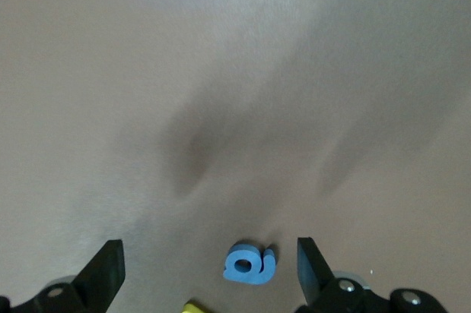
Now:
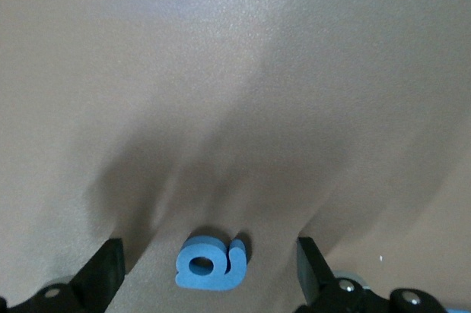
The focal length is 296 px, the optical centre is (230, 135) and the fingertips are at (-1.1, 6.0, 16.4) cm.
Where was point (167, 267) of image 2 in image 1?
[217, 264]
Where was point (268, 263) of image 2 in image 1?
[290, 267]
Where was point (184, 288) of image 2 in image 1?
[229, 280]
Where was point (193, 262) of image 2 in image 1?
[237, 262]
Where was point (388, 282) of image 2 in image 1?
[391, 285]
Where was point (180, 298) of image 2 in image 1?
[224, 287]
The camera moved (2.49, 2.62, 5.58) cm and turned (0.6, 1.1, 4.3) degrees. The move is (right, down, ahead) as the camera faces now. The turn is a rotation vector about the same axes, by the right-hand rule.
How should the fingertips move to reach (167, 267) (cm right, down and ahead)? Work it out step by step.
In image 1: (217, 264)
Lens distortion: small
Corrected for the turn = (217, 264) rotated by (-0.6, -1.1, -4.3) degrees = (221, 269)
Shift in x = 221 - 167 = 54 px
Pixels from centre = 221 - 230 = -9 px
Depth = (focal length × move right - pixels from centre × move ahead) / shift = (296 × 2.49 - (-9) × 5.58) / 54 = (737.04 - (-50.22)) / 54 = 787.26 / 54 = 14.6 cm
Right of the camera = (x - centre x) × depth / focal length = (167 - 230) × 14.6 / 296 = -3.1 cm
Down from the camera = (y - centre y) × depth / focal length = (267 - 135) × 14.6 / 296 = 6.5 cm
From the fingertips = (right, down, depth) - fingertips = (-3.1, 6.5, 14.6) - (-1.1, 6.0, 16.4) = (-2.0, 0.5, -1.8) cm
Between the fingers? maybe
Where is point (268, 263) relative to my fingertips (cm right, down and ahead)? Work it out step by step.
In image 1: (290, 267)
Lens distortion: small
Corrected for the turn = (290, 267) rotated by (-0.6, -1.1, -4.3) degrees = (294, 266)
Shift in x = 294 - 268 = 26 px
Pixels from centre = 294 - 230 = 64 px
Depth = (focal length × move right - pixels from centre × move ahead) / shift = (296 × 2.49 - 64 × 5.58) / 26 = (737.04 - 357.12) / 26 = 379.92 / 26 = 14.6 cm
Right of the camera = (x - centre x) × depth / focal length = (268 - 230) × 14.6 / 296 = 1.9 cm
Down from the camera = (y - centre y) × depth / focal length = (263 - 135) × 14.6 / 296 = 6.3 cm
From the fingertips = (right, down, depth) - fingertips = (1.9, 6.3, 14.6) - (-1.1, 6.0, 16.4) = (3.0, 0.3, -1.8) cm
Between the fingers? maybe
